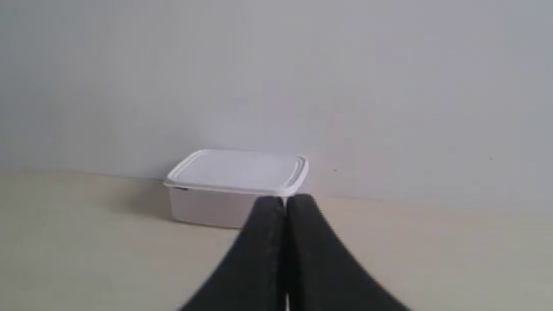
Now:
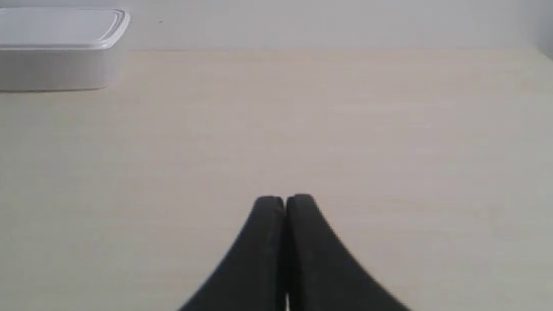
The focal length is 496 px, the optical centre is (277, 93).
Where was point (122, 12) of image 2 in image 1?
[303, 159]
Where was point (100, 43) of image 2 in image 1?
[284, 190]
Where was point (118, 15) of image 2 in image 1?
[299, 162]
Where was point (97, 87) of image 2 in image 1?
hidden
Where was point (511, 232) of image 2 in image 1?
out of view
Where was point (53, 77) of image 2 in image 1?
[241, 216]
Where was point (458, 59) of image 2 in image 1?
out of view
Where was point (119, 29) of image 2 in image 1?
[300, 177]
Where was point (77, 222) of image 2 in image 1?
out of view
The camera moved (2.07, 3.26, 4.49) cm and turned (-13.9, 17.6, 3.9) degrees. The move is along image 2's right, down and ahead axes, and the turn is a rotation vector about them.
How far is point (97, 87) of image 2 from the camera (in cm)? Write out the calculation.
Same point in image 1: hidden, so can't triangulate
Depth ≈ 60.4 cm
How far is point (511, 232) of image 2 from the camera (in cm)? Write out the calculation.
Same point in image 1: out of view, so can't triangulate
Depth ≈ 40.1 cm
